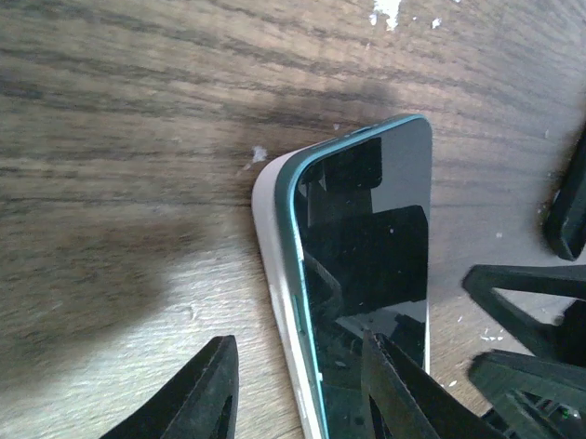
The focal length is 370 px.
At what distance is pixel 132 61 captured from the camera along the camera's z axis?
0.290 ft

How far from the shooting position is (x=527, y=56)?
20.5 centimetres

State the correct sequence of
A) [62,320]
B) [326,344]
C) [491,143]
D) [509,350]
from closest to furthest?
[62,320]
[326,344]
[491,143]
[509,350]

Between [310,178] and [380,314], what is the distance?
0.061 metres

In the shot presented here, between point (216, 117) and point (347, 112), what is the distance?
0.052 m

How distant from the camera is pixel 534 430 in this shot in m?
0.130

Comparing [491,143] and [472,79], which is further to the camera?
[491,143]

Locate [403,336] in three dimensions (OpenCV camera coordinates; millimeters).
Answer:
(43, 46, 142)

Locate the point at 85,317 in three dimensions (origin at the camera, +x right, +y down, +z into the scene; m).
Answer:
(-0.054, 0.026, 0.094)

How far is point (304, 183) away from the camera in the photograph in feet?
0.319

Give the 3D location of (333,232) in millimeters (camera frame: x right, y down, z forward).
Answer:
(12, 4, 107)

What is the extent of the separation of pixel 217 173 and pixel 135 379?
6.5cm

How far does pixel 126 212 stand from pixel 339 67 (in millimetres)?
84

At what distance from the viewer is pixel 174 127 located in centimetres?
9.8

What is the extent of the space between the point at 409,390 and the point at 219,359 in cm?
3.9

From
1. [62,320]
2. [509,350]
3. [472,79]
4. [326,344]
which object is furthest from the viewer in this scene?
[509,350]

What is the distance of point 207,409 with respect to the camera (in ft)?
0.221

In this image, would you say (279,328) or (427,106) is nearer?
(279,328)

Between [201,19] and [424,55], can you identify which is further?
[424,55]

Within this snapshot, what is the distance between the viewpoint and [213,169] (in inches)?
4.21

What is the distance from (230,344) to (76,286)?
42 millimetres

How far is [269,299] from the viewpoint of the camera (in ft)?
0.427

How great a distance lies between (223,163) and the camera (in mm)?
108
